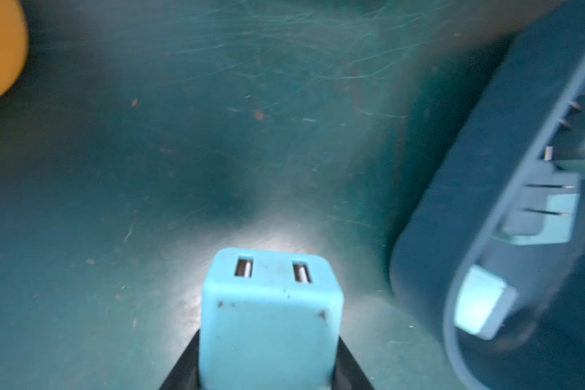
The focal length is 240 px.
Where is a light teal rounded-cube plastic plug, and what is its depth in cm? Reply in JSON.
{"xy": [271, 319], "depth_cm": 7.3}
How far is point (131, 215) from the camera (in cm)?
15.6
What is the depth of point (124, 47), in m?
0.144
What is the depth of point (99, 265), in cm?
15.8
